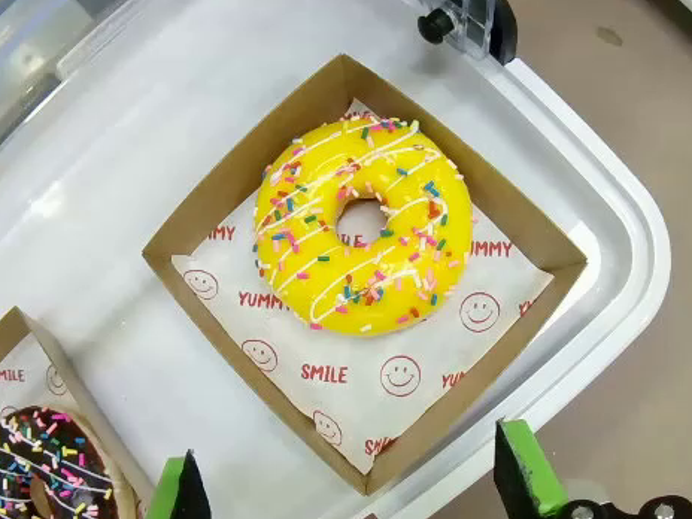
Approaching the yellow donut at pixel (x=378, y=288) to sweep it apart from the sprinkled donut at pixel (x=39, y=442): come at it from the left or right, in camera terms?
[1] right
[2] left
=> [2]
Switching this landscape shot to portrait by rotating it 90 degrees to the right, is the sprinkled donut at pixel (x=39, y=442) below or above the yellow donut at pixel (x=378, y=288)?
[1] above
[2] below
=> [1]
